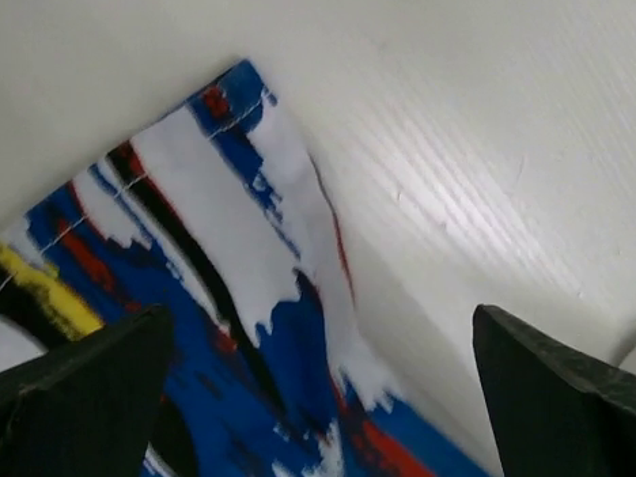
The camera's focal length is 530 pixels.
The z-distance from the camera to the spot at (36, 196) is 19.9 cm.
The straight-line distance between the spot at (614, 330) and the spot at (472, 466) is 10.3 cm.
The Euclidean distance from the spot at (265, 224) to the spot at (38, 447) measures 13.5 cm.
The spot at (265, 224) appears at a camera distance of 21.2 cm.
